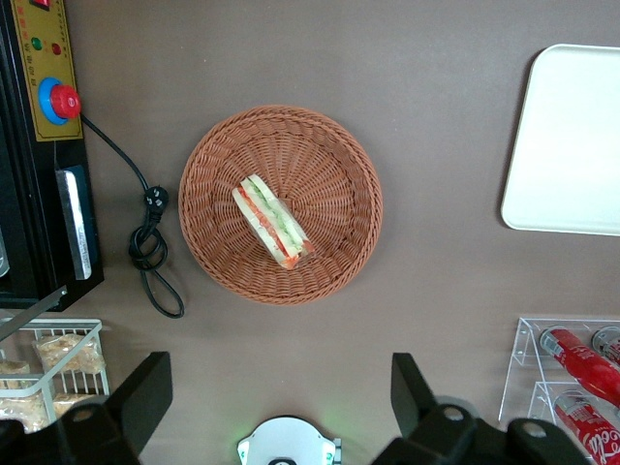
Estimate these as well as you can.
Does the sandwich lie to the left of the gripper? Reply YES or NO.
YES

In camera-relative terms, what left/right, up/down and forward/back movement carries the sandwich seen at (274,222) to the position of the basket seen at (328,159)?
0.075 m to the right, 0.095 m up, 0.052 m forward

